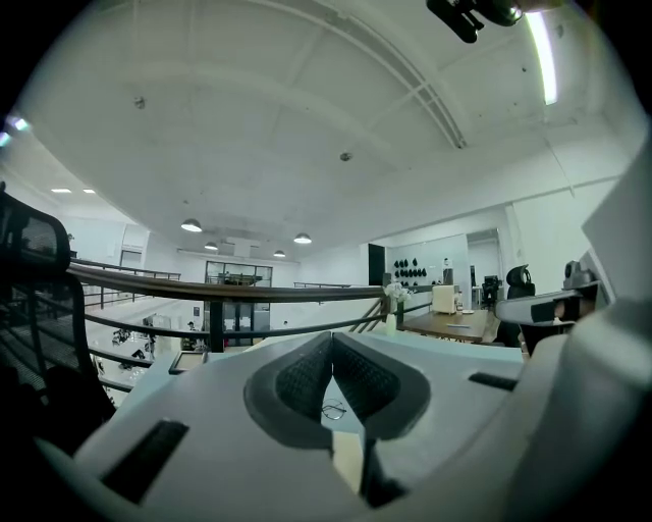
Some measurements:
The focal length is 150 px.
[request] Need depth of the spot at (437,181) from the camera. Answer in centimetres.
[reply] approx. 231 cm
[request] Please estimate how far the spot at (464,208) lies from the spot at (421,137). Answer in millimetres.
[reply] approx. 1468 mm
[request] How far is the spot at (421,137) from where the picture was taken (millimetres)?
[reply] approx. 2072 mm
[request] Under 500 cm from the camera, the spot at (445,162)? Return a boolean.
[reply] true
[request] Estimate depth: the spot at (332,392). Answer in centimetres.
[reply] approx. 34 cm
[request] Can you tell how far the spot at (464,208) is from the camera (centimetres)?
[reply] approx. 193 cm
